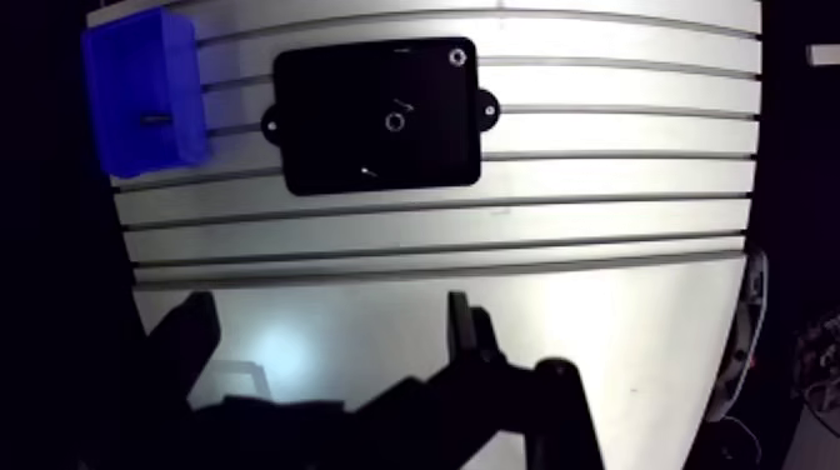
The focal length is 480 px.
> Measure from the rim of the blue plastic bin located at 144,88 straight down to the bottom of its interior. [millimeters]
72 millimetres
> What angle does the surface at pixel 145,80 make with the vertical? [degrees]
85°
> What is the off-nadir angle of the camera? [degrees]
18°
